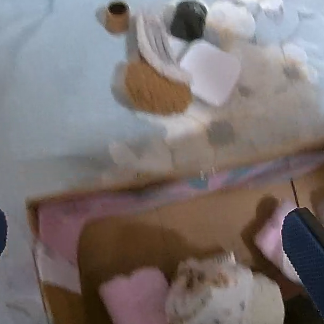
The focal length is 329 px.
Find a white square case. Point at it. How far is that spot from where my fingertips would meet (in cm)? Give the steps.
Where the fingertips would meet: pixel (142, 218), depth ~ 13.1 cm
White square case: pixel (211, 71), depth ~ 32.8 cm
Ahead = object depth - fingertip depth = 32.8 - 13.1 = 19.7 cm
Right of the fingertips ~ 7.0 cm
Down from the fingertips ~ -9.8 cm
Distance = sqrt(ahead**2 + right**2 + down**2) = sqrt(19.7**2 + 7.0**2 + (-9.8)**2) = 23.1 cm
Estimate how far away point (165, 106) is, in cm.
31.0
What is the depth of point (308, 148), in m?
0.223
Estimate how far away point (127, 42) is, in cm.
33.8
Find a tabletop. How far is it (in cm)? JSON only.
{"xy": [17, 108], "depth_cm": 32.2}
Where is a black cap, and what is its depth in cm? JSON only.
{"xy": [188, 17], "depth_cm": 32.2}
